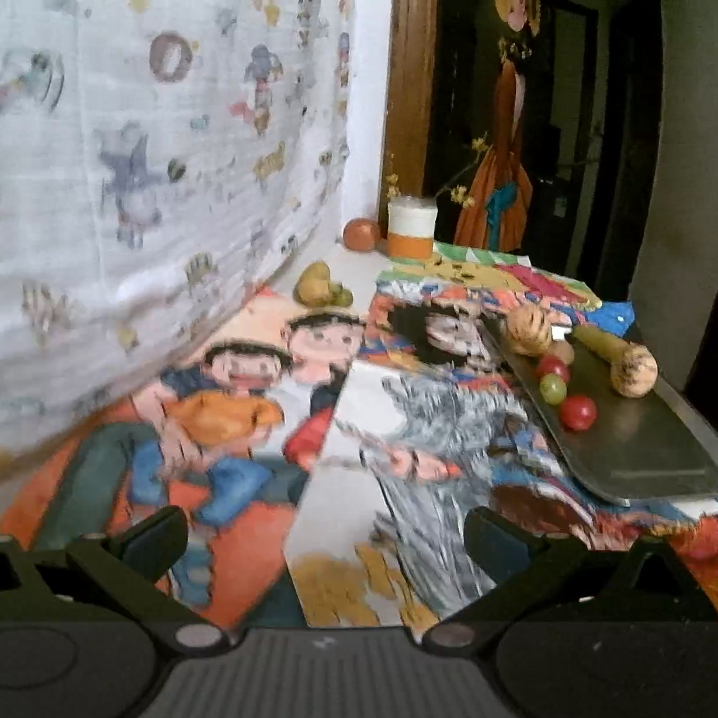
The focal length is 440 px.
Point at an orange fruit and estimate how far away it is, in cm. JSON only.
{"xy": [361, 235], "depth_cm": 70.6}
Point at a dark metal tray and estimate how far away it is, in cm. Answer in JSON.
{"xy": [655, 444], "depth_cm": 29.8}
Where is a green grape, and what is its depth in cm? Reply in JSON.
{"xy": [552, 387], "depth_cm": 33.4}
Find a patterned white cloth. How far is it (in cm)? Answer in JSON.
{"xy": [88, 205], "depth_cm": 18.2}
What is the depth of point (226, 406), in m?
0.304
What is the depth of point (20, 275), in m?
0.157
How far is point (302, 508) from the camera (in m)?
0.227
